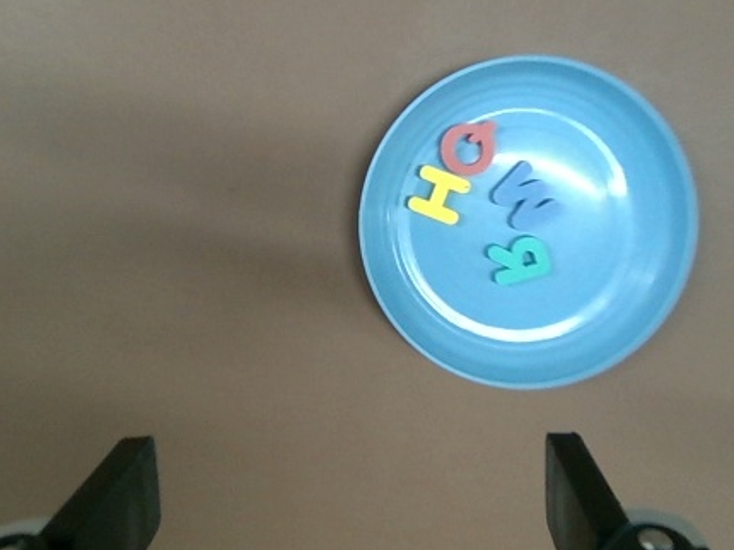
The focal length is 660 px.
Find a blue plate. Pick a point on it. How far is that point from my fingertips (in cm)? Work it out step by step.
Where the fingertips would meet: at (353, 443), depth ≈ 16.4 cm
Blue plate: at (526, 216), depth ≈ 40.5 cm
Forward = object depth − fingertip depth = 40.5 − 16.4 = 24.1 cm
Right of the fingertips ≈ 9.0 cm
Down from the fingertips ≈ -5.2 cm
Distance = √(forward² + right² + down²) = √(24.1² + 9.0² + (-5.2)²) = 26.2 cm
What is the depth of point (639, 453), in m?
0.424
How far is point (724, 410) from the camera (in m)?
0.420
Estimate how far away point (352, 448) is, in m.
0.426
